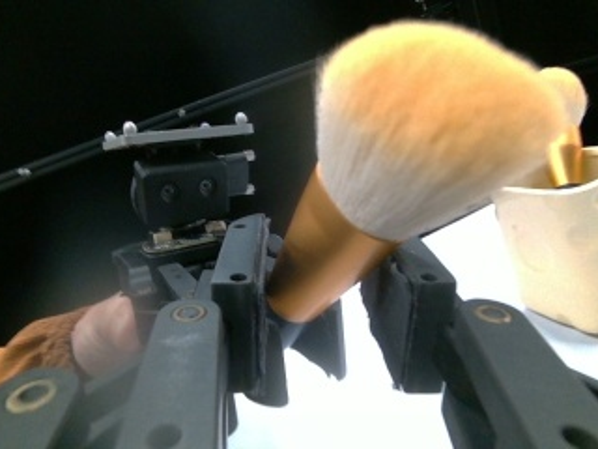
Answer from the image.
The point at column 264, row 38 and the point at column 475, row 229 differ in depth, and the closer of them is the point at column 475, row 229.
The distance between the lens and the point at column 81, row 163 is one hundred centimetres.
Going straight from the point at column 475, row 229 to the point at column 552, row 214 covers twenty-seven centimetres.
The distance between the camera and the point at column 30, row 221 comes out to ninety-nine centimetres.
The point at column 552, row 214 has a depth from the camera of twenty-six centimetres.
